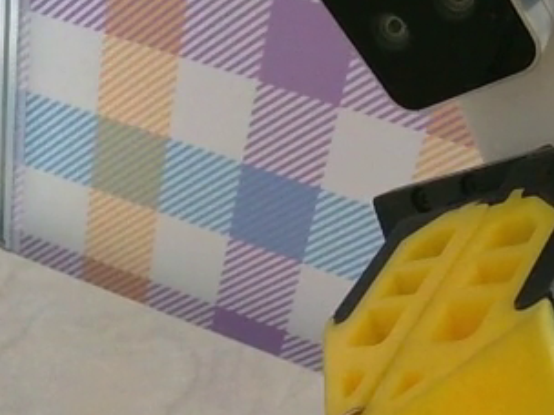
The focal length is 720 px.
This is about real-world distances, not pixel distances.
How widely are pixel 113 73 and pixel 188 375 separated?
0.33 m

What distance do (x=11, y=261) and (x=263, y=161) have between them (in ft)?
0.98

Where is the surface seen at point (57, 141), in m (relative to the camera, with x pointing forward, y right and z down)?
(0.844, -0.246, -0.074)

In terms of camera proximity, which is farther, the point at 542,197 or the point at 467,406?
the point at 542,197

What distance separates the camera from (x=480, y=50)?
152 millimetres

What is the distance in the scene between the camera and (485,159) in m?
0.18

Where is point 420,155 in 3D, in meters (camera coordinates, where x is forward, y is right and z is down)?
(0.690, 0.139, -0.050)

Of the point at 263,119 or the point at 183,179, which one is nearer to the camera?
the point at 263,119

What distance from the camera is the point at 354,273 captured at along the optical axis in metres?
0.75

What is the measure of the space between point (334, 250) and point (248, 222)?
0.326 ft

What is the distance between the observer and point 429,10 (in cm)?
15.3

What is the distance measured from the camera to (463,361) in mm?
105

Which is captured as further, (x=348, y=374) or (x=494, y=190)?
(x=494, y=190)

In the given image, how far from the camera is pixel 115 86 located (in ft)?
2.60

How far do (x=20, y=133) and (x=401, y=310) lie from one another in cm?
80.1

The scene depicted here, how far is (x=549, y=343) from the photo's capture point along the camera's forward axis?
0.10 metres

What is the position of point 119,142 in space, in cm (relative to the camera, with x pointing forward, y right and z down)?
(81.5, -17.1, -7.0)

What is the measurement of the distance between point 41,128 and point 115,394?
0.35m

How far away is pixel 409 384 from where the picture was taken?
11.1 centimetres

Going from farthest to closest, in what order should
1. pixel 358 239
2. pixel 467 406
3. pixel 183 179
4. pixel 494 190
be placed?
pixel 183 179, pixel 358 239, pixel 494 190, pixel 467 406

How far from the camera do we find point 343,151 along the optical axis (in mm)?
719

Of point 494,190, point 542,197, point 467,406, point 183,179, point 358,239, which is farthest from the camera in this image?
point 183,179

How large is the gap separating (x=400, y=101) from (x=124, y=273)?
0.73m
